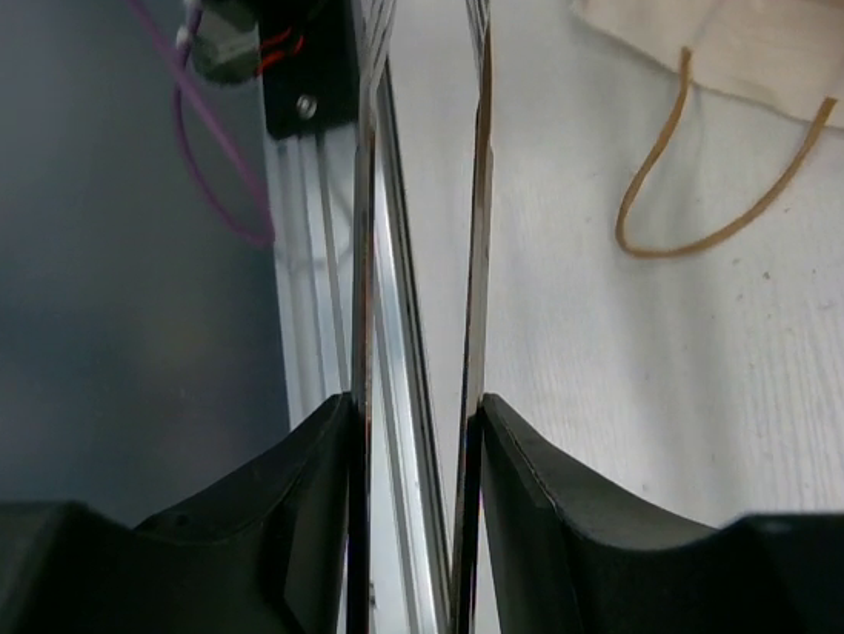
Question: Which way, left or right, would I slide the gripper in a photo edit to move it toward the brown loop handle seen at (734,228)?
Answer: Right.

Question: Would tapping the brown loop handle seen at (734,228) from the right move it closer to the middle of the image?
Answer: Yes.

